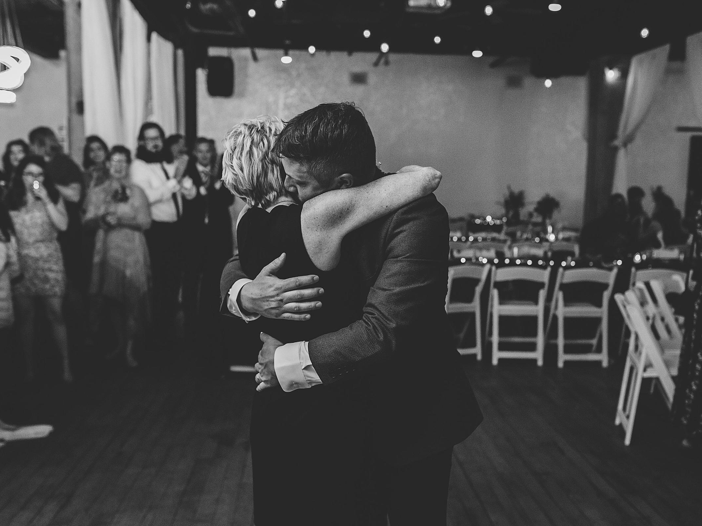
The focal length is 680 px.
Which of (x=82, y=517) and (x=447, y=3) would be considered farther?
(x=447, y=3)

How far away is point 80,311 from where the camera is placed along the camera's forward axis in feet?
18.6

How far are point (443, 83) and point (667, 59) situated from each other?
350cm

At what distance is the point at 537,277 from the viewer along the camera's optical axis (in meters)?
5.49

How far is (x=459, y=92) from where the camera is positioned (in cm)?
1170

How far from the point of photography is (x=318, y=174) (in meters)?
1.27

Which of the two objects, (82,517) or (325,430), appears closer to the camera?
(325,430)

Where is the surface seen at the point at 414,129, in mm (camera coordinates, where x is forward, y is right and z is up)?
(11721, 1097, 2296)

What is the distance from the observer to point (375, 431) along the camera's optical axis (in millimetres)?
1450

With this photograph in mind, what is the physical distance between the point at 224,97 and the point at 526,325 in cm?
676

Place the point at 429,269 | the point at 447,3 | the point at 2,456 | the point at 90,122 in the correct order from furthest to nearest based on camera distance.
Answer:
the point at 447,3
the point at 90,122
the point at 2,456
the point at 429,269

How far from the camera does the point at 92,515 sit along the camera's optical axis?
2.80 metres

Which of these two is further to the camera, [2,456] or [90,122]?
[90,122]

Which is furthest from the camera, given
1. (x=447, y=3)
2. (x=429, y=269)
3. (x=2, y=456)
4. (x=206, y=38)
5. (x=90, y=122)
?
(x=206, y=38)

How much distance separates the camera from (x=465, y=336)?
5.95 meters

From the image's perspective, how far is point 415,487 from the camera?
1482 mm

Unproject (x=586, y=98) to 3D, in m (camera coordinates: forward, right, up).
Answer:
(11.21, 3.89, 2.72)

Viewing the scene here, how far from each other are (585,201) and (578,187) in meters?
0.78

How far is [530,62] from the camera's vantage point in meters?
11.6

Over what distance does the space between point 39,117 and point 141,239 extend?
29.3 feet

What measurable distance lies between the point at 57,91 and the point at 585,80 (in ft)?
31.2

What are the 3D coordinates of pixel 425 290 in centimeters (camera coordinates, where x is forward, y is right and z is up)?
(131, 14, -5)

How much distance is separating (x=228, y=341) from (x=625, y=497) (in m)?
2.82
